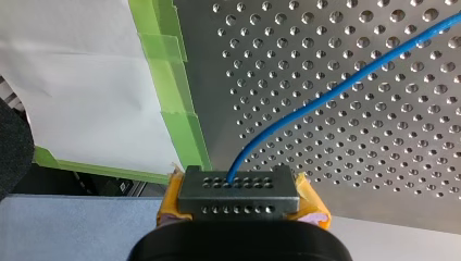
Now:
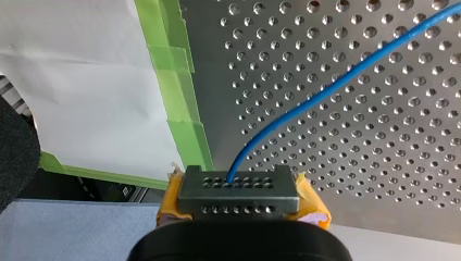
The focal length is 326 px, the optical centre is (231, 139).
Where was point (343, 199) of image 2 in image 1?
[340, 189]
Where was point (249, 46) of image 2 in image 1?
[243, 33]
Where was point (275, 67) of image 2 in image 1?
[270, 55]
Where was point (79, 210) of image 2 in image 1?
[75, 205]
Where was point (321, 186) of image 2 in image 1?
[318, 177]
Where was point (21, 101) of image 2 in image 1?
[13, 95]
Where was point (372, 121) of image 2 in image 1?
[369, 109]
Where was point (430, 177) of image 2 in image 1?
[428, 166]
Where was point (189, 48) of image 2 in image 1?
[181, 36]
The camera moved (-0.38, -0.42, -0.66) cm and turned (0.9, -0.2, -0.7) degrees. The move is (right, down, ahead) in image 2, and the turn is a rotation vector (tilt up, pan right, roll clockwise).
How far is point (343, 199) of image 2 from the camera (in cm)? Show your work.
Match in image 1: (340, 189)
Lens distortion: small
Corrected for the turn = (340, 189) rotated by (-0.9, 0.2, 0.7) degrees = (341, 196)
Shift in y = 196 - 199 = -3 px, too small to triangulate
Depth by eye ≈ 38.3 cm
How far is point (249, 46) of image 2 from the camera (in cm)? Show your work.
Match in image 1: (243, 33)
Lens distortion: small
Corrected for the turn = (243, 33) rotated by (-0.9, 0.2, 0.7) degrees = (245, 39)
Shift in y = 39 - 46 = -7 px, too small to triangulate
Depth by eye ≈ 27.8 cm
